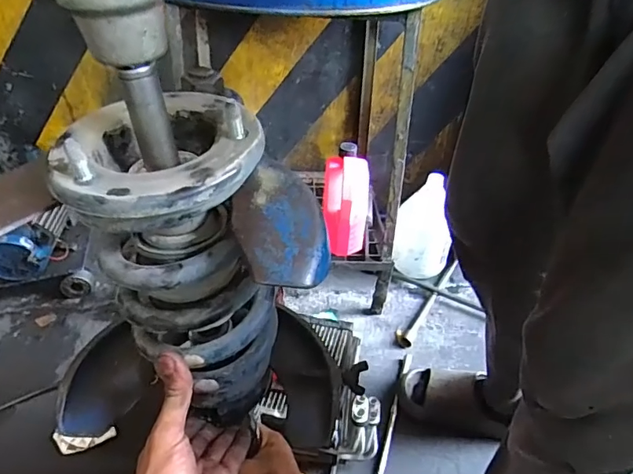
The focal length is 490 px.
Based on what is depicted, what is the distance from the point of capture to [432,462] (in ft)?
2.954

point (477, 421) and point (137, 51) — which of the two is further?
point (477, 421)

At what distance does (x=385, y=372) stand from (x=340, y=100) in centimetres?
72.5

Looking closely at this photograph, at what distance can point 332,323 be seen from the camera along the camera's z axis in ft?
3.064

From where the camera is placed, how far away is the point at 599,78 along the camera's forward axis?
1.304 feet

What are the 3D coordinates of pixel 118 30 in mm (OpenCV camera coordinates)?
(-104, -109, 255)

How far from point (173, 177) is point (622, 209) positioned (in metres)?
0.334

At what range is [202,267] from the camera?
0.322 meters

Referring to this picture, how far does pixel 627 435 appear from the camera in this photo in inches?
17.92

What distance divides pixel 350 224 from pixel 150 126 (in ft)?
2.502

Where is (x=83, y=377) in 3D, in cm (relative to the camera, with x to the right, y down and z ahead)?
(-20.4, 12.4, 42.6)

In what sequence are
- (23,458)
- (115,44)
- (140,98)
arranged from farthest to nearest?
(23,458)
(140,98)
(115,44)

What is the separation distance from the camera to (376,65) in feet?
4.001

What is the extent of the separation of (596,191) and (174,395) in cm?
38.1

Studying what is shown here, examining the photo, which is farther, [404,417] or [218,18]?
[218,18]

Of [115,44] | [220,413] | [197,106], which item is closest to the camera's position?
[115,44]

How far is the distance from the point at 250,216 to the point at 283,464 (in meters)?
0.359

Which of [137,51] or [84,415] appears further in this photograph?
[84,415]

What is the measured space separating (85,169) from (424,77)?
1120 mm

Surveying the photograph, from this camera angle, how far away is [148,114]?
0.303 meters

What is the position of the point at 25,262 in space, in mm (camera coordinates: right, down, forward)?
(-645, 57, 1077)

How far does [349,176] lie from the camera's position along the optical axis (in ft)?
3.402

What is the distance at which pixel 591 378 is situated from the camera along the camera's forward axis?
1.400 feet
